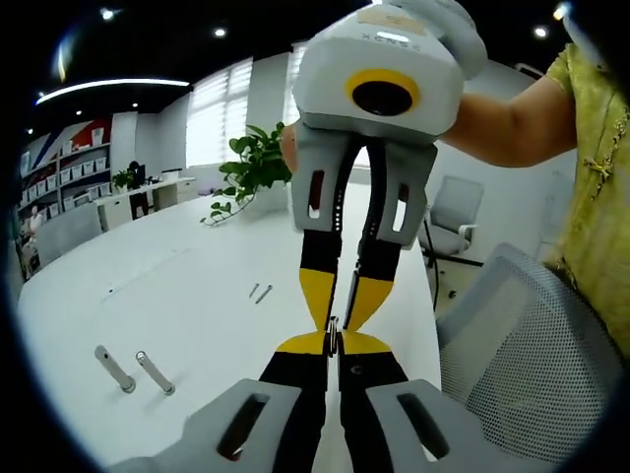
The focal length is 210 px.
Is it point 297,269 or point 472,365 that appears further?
point 297,269

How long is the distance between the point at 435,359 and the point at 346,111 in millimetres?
280

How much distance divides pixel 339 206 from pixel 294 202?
2.6 centimetres

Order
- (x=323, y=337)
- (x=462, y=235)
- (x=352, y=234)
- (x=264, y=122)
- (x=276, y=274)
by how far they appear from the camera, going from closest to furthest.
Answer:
(x=323, y=337), (x=276, y=274), (x=352, y=234), (x=462, y=235), (x=264, y=122)

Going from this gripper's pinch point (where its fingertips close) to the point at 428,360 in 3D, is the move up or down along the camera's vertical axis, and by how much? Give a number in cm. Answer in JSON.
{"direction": "down", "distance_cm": 9.4}

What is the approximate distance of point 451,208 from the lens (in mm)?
1528

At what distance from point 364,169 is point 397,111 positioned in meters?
2.28

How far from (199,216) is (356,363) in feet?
2.83

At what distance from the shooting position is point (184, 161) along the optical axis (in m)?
3.19

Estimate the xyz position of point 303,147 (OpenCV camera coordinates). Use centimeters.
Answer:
(-1.5, -5.3, 11.1)

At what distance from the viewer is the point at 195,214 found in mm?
751

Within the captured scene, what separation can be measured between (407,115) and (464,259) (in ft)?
8.21

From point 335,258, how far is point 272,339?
0.19m

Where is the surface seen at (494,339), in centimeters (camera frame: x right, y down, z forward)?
(20.2, 12.2, 17.3)

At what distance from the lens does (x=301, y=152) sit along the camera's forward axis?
0.366 ft

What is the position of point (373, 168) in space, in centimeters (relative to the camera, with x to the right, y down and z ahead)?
(2.7, -4.4, 12.1)

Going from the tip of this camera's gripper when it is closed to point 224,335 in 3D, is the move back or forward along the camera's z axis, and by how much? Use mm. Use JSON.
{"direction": "forward", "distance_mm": 117}

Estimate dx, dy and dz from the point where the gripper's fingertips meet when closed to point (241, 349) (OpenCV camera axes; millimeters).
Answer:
(-114, 77, 101)

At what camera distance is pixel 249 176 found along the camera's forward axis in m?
0.69

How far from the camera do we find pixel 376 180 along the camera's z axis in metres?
0.12

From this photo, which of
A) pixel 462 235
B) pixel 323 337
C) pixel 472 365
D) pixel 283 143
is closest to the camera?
pixel 323 337

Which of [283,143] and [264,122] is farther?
[264,122]

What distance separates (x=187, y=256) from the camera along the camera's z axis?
1.371 feet

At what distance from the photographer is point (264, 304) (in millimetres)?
305

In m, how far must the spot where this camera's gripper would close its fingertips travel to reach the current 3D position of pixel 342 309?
0.20

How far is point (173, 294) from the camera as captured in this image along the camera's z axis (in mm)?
287

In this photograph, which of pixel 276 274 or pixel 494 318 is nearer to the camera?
pixel 494 318
